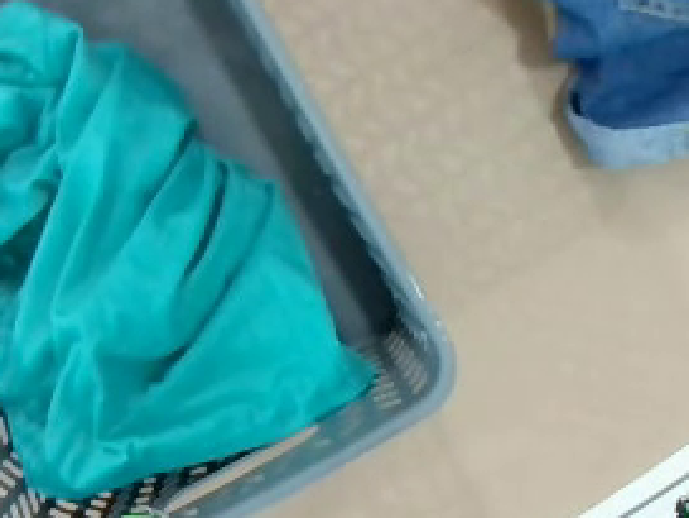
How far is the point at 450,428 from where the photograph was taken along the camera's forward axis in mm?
501

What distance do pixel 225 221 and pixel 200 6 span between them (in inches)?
4.80

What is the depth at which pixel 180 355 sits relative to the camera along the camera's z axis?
1.364 ft

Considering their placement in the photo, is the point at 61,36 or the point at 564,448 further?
the point at 564,448

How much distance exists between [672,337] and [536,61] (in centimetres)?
17.3

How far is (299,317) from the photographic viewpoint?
41.7 cm

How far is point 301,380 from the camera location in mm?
413

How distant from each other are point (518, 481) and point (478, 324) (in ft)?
0.313

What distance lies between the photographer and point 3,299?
0.441 metres

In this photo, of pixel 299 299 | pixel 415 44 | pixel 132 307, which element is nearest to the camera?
pixel 132 307

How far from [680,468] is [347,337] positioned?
1.054 feet

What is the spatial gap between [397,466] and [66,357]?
201mm

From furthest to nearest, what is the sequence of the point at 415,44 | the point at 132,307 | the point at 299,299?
the point at 415,44
the point at 299,299
the point at 132,307

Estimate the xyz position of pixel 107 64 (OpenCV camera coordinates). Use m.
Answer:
(-0.108, -0.088, 0.404)

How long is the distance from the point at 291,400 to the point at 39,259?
12.9cm

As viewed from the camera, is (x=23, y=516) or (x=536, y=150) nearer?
(x=23, y=516)

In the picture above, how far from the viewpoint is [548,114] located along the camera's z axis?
0.479 m

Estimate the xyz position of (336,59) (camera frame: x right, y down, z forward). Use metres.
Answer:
(-0.004, -0.103, 0.471)

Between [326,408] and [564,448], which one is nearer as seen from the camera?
[326,408]

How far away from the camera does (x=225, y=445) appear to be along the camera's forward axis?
1.337ft

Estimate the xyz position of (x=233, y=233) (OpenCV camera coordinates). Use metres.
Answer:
(-0.051, -0.011, 0.421)

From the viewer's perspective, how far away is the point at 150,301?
0.388 meters

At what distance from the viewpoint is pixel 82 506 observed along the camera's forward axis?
44.9 centimetres
